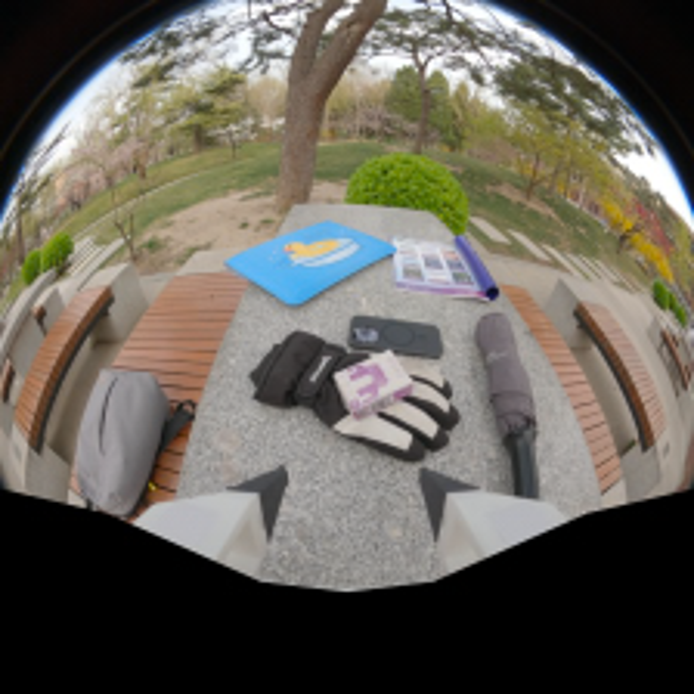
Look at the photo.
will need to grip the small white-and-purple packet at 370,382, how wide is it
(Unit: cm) 7.3 cm, roughly.
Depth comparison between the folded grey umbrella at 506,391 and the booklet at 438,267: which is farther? My answer is the booklet.
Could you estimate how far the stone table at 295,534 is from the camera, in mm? Around 216 mm.
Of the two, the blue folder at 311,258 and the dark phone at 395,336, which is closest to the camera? The dark phone.
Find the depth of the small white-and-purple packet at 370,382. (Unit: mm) Its depth is about 292 mm.
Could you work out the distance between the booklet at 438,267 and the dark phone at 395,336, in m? Roughly 0.290 m.
